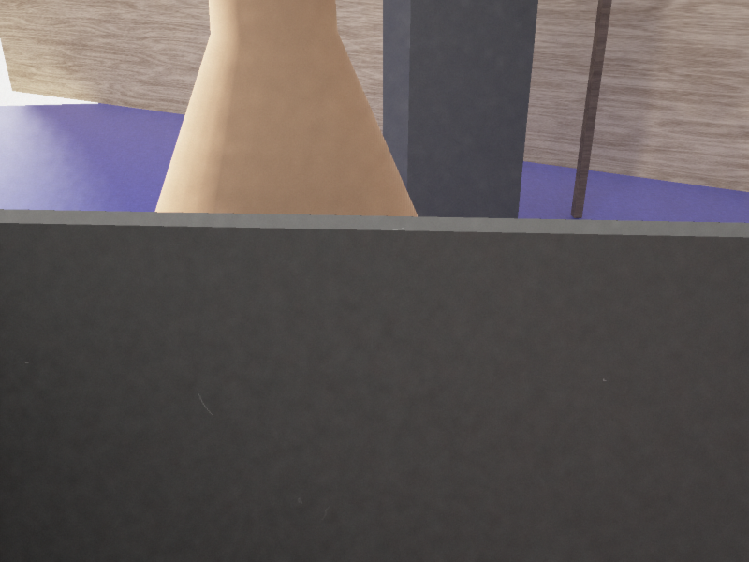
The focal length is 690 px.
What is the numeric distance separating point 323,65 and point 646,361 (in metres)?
0.104

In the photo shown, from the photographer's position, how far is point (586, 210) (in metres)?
2.615

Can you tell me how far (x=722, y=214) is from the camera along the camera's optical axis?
2.566 m

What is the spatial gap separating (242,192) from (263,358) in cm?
6.5

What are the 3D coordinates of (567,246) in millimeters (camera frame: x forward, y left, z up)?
(99, -28, 5)

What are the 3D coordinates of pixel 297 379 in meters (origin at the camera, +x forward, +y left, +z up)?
(0.111, 0.012, -0.016)

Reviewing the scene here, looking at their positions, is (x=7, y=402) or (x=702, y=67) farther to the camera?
(x=702, y=67)

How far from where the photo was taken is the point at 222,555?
0.425 ft

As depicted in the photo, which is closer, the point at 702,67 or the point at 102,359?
the point at 102,359

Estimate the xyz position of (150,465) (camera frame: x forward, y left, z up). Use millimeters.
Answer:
(121, 39, -32)

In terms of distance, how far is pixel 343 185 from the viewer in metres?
0.168

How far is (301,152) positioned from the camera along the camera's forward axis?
164 millimetres

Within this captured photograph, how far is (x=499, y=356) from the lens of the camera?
0.107 m

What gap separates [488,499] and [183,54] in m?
4.191

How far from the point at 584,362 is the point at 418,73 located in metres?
1.755

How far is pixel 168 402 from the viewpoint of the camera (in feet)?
0.376

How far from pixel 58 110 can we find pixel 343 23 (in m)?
1.971

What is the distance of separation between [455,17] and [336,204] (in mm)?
1696

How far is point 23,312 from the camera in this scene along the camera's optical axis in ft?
0.356

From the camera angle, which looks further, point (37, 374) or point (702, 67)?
point (702, 67)

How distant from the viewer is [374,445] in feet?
0.381
